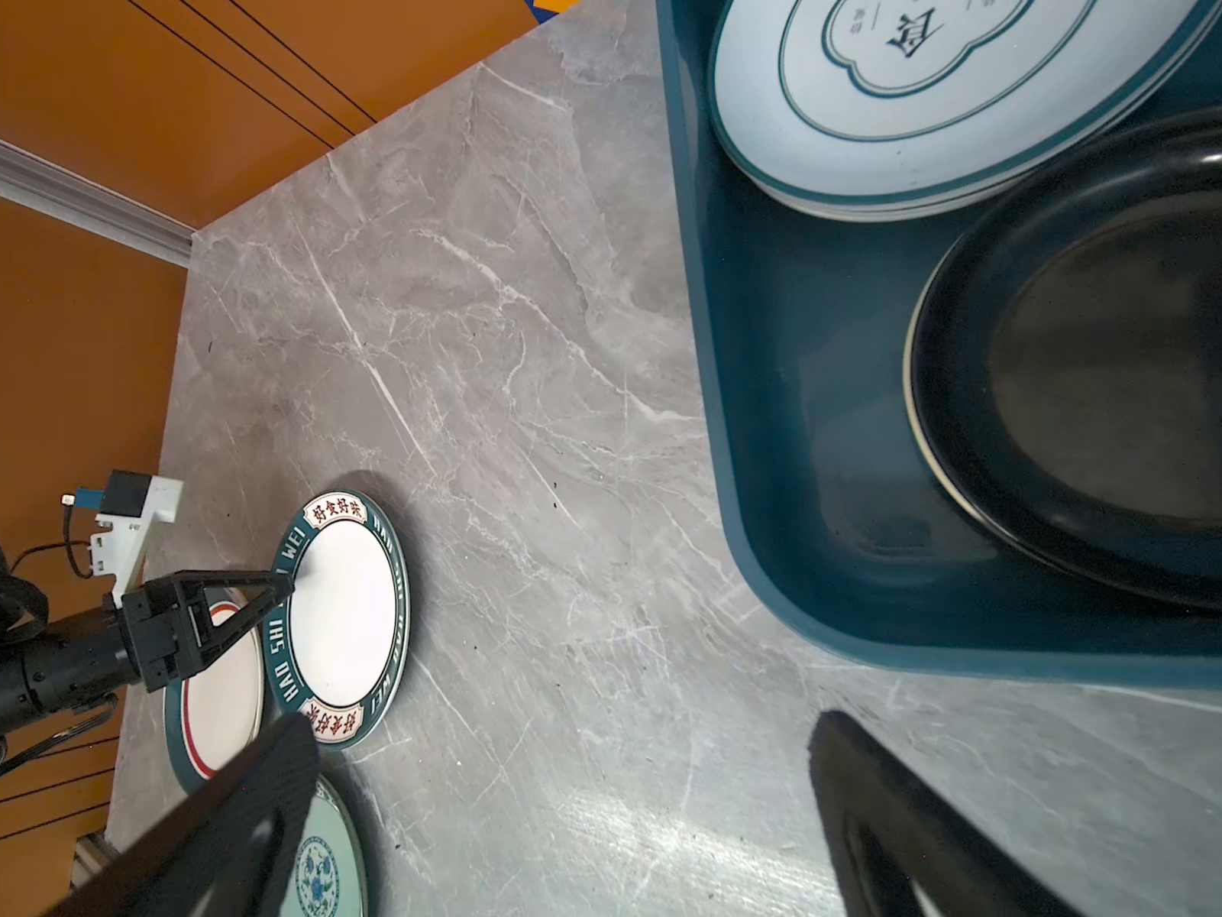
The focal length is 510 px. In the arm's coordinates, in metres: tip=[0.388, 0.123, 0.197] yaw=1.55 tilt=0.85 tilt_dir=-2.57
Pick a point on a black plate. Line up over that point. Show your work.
Black plate: at (1109, 351)
Where the gripper would land: (770, 634)
Gap right in the picture ~ 0.124 m
Gap up in the picture ~ 0.099 m
Picture right, in the arm's axes = (cos(yaw), sin(yaw)) = (cos(1.55), sin(1.55)) = (0.021, 1.000)
Picture up, in the arm's axes = (-sin(yaw), cos(yaw)) = (-1.000, 0.021)
Move = gap right * picture right + gap up * picture up = 0.124 * (0.021, 1.000) + 0.099 * (-1.000, 0.021) = (-0.096, 0.126) m
New position = tip + move = (0.388, 0.123) + (-0.096, 0.126) = (0.292, 0.249) m
Length of the move = sqrt((-0.096)**2 + 0.126**2) = 0.158 m
Lined up to begin with (within 0.02 m)? 0.158 >= 0.02, so no
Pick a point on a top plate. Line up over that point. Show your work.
Top plate: at (875, 100)
Where the gripper would land: (770, 634)
Gap right in the picture ~ 0.066 m
Gap up in the picture ~ 0.223 m
Picture right, in the arm's axes = (cos(yaw), sin(yaw)) = (cos(1.55), sin(1.55)) = (0.021, 1.000)
Picture up, in the arm's axes = (-sin(yaw), cos(yaw)) = (-1.000, 0.021)
Move = gap right * picture right + gap up * picture up = 0.066 * (0.021, 1.000) + 0.223 * (-1.000, 0.021) = (-0.222, 0.071) m
New position = tip + move = (0.388, 0.123) + (-0.222, 0.071) = (0.166, 0.194) m
Length of the move = sqrt((-0.222)**2 + 0.071**2) = 0.233 m
Lined up to begin with (within 0.02 m)? 0.233 >= 0.02, so no
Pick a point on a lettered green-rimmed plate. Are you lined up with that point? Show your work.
Lettered green-rimmed plate: at (335, 635)
Where the gripper would land: (770, 634)
Gap right in the picture ~ -0.338 m
Gap up in the picture ~ -0.025 m
Picture right, in the arm's axes = (cos(yaw), sin(yaw)) = (cos(1.55), sin(1.55)) = (0.021, 1.000)
Picture up, in the arm's axes = (-sin(yaw), cos(yaw)) = (-1.000, 0.021)
Move = gap right * picture right + gap up * picture up = -0.338 * (0.021, 1.000) + (-0.025) * (-1.000, 0.021) = (0.018, -0.339) m
New position = tip + move = (0.388, 0.123) + (0.018, -0.339) = (0.406, -0.216) m
Length of the move = sqrt(0.018**2 + (-0.339)**2) = 0.339 m
Lined up (within 0.02 m)? 0.339 >= 0.02, so no
